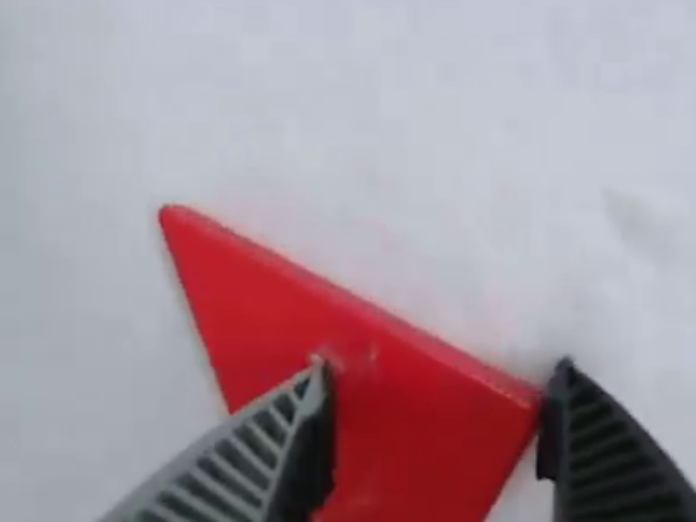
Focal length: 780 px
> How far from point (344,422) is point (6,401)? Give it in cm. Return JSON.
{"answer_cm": 6.1}
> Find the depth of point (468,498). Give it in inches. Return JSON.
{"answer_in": 4.9}
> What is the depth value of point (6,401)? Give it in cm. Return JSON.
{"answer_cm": 14.0}
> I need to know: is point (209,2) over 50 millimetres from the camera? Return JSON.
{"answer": true}
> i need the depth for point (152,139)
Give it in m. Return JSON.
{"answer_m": 0.122}
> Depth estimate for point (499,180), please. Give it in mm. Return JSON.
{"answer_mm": 114}
